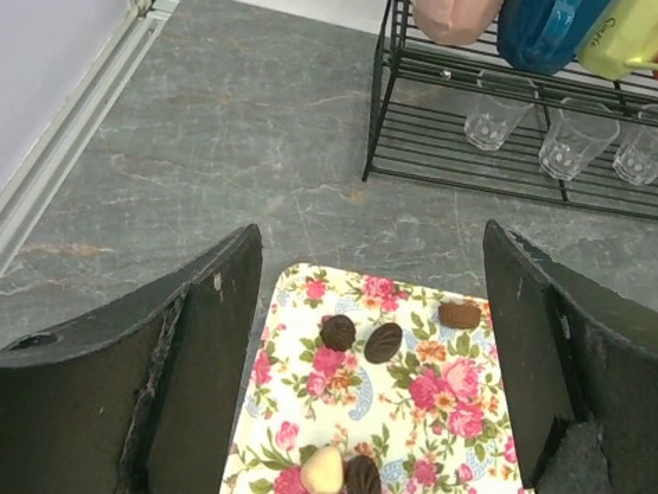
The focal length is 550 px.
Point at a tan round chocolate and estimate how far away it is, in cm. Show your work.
Position in the image: (461, 316)
Edge pixels: (438, 315), (480, 315)
Span in pixels = 480 - 438 = 42 px
Actual span: about 3.6 cm
Distance from the camera = focal length * actual span / span in pixels = 550 * 3.6 / 42 = 47.1 cm
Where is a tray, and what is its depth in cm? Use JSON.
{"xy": [427, 413], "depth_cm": 41.4}
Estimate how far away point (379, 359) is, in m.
0.43
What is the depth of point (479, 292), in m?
0.49
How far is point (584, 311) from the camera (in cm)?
8.5
